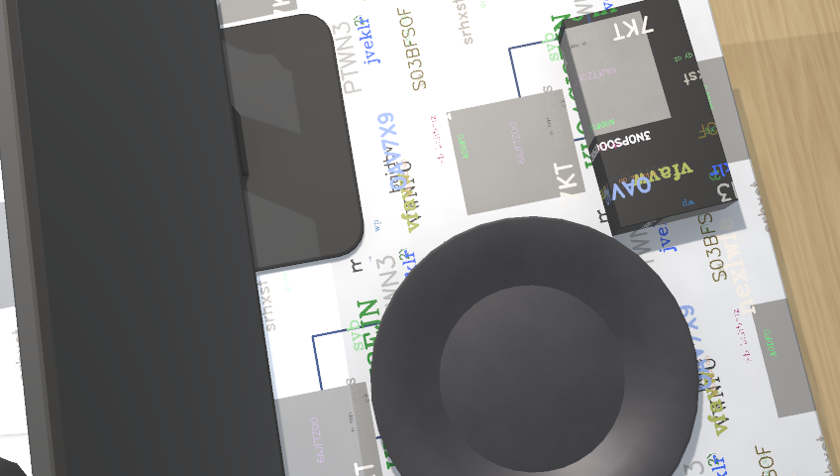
Operator: Distance of the plate at (534, 358) from the lens?
Robot: around 73.9 centimetres
Operator: So which is further, the monitor at (161, 223) or the box at (645, 115)?
Robot: the box
Operator: Depth comparison between point (204, 29) and point (761, 177): which is farther?
Robot: point (761, 177)
Operator: Give me the direct distance from the monitor at (161, 223) to point (260, 342).
Robot: around 20.1 centimetres
Operator: How far off is point (84, 423) from whoever took this picture?
Robot: around 32.8 centimetres
Operator: I need to know: is point (829, 156) over 100 centimetres from the camera? (yes/no)
Robot: yes
Operator: Estimate how far the box at (645, 115) lies from the plate at (534, 358) in the physical scene.
Robot: around 21.9 centimetres
